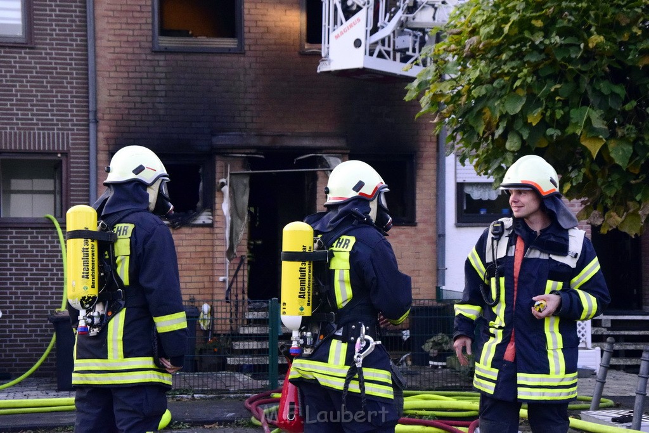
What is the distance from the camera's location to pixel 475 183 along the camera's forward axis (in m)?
22.3

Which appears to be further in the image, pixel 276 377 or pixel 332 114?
pixel 332 114

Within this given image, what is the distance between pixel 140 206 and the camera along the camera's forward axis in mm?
9352

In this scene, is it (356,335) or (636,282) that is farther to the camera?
(636,282)

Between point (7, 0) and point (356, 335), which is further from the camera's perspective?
point (7, 0)

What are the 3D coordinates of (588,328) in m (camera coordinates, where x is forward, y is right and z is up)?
(22.16, 3.69, -1.56)

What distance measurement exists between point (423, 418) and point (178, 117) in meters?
7.25

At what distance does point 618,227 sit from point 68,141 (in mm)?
10121

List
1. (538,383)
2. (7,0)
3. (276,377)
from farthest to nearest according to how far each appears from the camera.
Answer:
(7,0), (276,377), (538,383)

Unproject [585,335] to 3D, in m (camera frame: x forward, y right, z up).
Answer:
(22.08, 3.64, -1.65)

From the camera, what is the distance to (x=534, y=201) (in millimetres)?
9047

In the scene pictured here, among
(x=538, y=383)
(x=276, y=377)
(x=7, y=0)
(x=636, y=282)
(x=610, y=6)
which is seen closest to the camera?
(x=538, y=383)

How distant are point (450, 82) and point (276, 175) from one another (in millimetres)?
11187

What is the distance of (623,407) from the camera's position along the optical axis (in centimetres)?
1650

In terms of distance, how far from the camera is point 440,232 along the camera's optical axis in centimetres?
2180

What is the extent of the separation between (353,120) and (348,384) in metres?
13.1

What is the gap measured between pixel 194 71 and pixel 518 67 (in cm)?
952

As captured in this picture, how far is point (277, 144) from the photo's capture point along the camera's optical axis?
21.1 meters

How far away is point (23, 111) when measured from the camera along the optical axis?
20500mm

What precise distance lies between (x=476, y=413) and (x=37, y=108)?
8298 mm

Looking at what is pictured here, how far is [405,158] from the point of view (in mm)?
21984

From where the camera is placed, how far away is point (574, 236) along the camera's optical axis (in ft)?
29.6

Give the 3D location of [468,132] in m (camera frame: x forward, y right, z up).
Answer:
(12.90, 1.17, 0.68)
